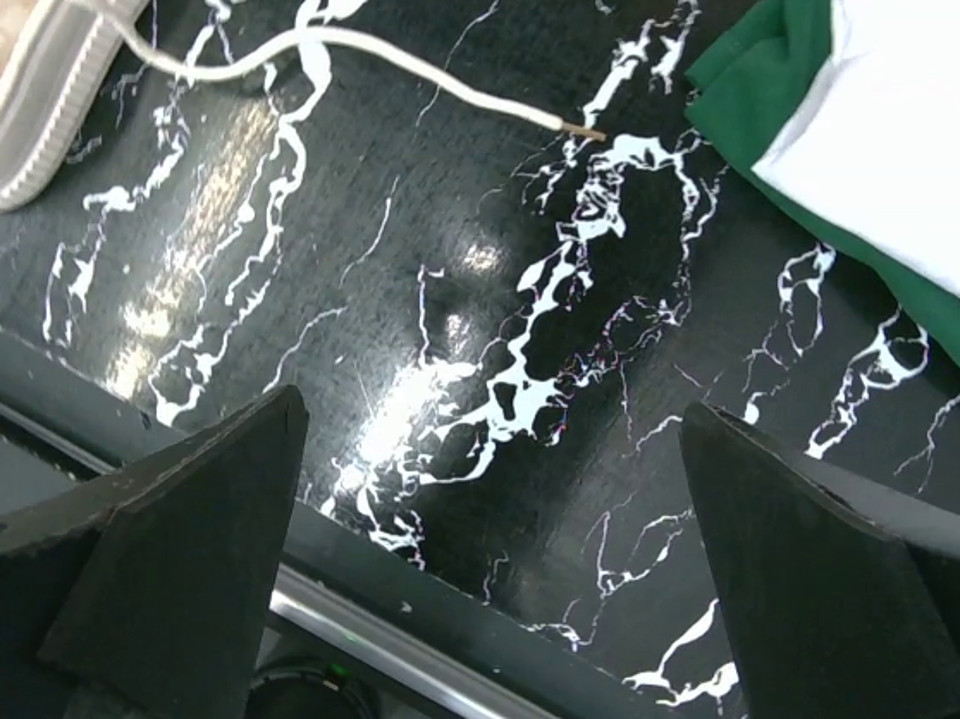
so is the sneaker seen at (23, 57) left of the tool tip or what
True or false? true
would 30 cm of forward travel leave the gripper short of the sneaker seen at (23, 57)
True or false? false
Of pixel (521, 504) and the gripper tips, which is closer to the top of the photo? the gripper tips
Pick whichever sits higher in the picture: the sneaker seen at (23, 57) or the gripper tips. the sneaker seen at (23, 57)
